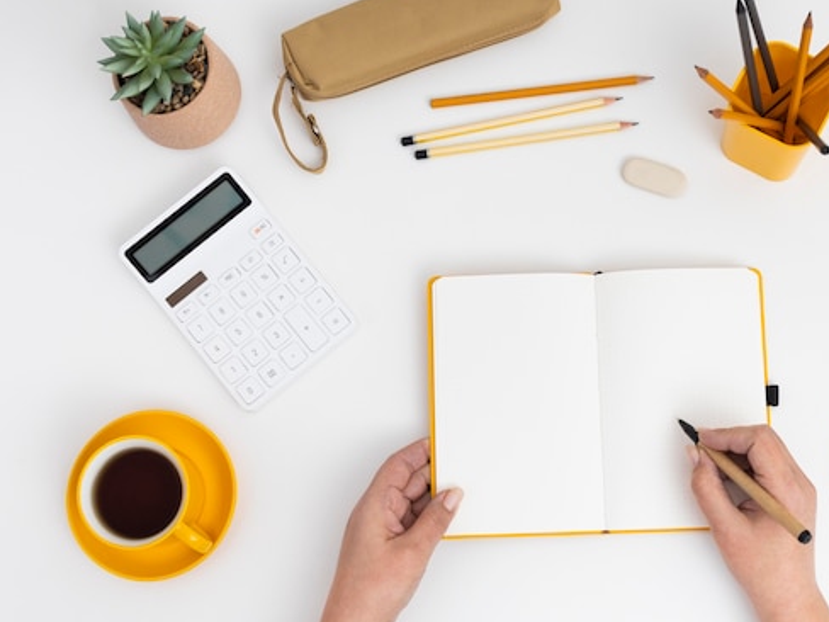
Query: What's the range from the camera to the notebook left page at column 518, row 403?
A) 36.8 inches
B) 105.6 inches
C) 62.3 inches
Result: A
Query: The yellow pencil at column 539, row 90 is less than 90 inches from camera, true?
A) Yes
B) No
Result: A
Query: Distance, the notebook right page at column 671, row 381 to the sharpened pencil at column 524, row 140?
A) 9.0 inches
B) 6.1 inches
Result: A
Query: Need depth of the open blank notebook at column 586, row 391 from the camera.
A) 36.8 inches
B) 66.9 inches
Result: A
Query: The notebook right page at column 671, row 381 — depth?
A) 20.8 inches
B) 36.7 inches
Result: B
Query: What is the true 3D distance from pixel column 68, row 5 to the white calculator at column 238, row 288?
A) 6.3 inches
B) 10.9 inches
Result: B
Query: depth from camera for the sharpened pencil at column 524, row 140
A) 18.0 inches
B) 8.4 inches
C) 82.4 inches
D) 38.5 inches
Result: D
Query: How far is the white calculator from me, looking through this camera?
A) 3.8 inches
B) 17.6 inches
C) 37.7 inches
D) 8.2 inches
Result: C
